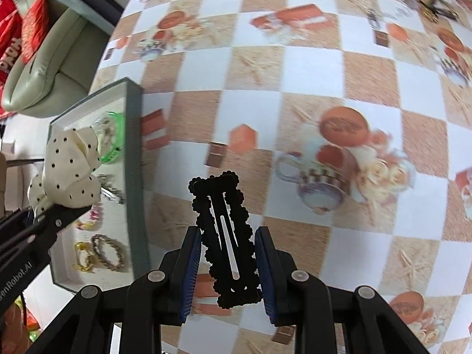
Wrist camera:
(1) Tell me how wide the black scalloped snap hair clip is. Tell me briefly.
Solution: Around 1.1 inches, I'd say.
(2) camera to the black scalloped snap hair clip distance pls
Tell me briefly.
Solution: Estimated at 4.9 inches.
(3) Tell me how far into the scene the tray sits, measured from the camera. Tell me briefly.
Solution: Approximately 11.5 inches.
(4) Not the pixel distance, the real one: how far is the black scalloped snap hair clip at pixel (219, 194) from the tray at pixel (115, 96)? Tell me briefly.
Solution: roughly 10.5 inches
